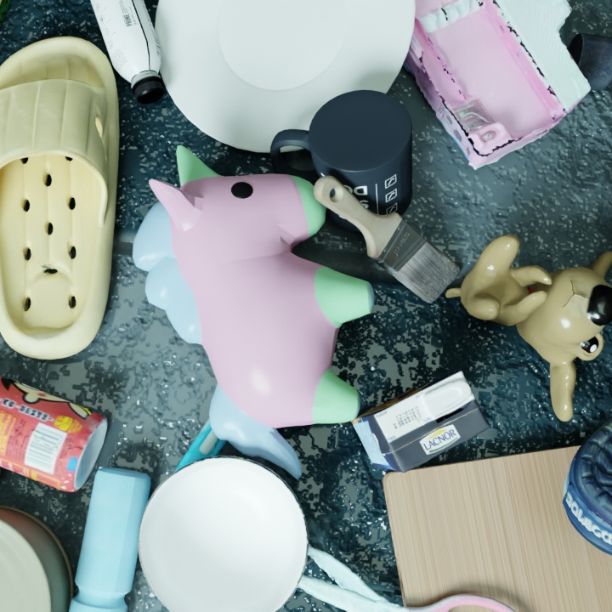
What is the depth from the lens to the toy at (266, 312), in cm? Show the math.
Edges: (162, 181), (298, 478)
Actual size across the line of sight ≈ 23.1 cm
Size in pixels = √((298 - 162)² + (478 - 181)²) = 327 px
Focal length ≈ 780 px
Depth = focal length × actual size / size in pixels = 780 × 23.1 / 327 = 55.1 cm
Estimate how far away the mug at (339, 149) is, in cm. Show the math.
Edges: (270, 152), (412, 152)
Actual size across the line of sight ≈ 10.5 cm
Size in pixels = 412 - 270 = 142 px
Depth = focal length × actual size / size in pixels = 780 × 10.5 / 142 = 57.7 cm
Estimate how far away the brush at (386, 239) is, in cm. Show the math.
Edges: (318, 178), (445, 288)
Actual size across the line of sight ≈ 12.1 cm
Size in pixels = √((445 - 318)² + (288 - 178)²) = 168 px
Depth = focal length × actual size / size in pixels = 780 × 12.1 / 168 = 56.2 cm
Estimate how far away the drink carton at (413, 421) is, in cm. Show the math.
Edges: (366, 452), (476, 400)
Actual size across the line of sight ≈ 8.1 cm
Size in pixels = √((476 - 366)² + (452 - 400)²) = 122 px
Depth = focal length × actual size / size in pixels = 780 × 8.1 / 122 = 51.8 cm
